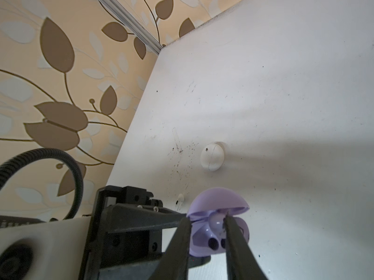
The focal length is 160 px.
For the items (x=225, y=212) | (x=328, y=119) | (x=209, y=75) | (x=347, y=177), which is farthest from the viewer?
(x=209, y=75)

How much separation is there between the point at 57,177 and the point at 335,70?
77.0cm

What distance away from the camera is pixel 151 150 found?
47.7 cm

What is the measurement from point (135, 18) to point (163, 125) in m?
0.508

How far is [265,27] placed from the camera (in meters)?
0.333

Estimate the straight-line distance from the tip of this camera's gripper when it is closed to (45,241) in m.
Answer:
0.100

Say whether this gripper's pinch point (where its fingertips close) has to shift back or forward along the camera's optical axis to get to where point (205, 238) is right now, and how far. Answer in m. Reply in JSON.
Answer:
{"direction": "forward", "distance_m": 0.019}

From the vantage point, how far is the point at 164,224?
13.2 centimetres

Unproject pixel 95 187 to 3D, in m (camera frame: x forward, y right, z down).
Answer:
(0.652, -0.340, 0.169)

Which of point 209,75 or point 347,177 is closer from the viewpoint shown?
point 347,177

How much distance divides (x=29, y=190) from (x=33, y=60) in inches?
14.50

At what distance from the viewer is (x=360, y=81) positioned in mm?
178

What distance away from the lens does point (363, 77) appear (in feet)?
0.583

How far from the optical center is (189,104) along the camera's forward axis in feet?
1.405

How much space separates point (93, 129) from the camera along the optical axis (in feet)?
2.098

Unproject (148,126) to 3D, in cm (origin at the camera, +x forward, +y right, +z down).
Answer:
(54.5, -12.3, -4.4)

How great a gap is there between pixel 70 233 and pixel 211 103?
1.029 ft

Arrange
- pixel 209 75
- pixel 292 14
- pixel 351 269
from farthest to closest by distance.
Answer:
1. pixel 209 75
2. pixel 292 14
3. pixel 351 269

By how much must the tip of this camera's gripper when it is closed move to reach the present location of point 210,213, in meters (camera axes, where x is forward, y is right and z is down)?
(0.018, 0.006, 0.001)

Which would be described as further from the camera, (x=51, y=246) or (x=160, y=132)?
(x=160, y=132)

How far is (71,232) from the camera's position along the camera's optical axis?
0.136 metres

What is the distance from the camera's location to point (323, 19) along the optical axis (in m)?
0.243

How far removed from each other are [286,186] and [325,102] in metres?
0.127

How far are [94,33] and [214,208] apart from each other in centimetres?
75.9

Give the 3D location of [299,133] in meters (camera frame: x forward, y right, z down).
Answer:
(0.211, 0.166, -0.009)

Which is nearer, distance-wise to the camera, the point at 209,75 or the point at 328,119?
the point at 328,119

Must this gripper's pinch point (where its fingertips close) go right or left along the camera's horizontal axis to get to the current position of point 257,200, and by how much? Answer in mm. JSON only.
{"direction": "right", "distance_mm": 93}
